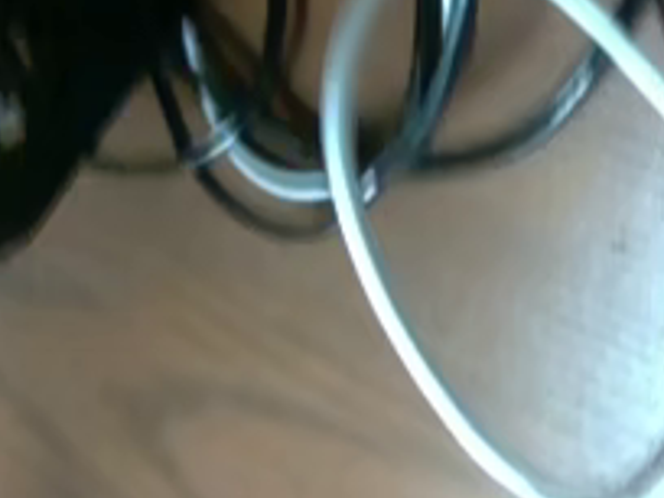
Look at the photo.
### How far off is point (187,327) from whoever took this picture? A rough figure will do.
Roughly 30cm from the viewpoint.

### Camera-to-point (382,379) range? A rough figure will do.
Roughly 26cm.

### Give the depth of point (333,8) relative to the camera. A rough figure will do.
Depth: 23cm.

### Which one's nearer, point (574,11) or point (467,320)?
Point (574,11) is the nearer one.

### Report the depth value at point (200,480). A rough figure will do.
Estimated at 32cm.

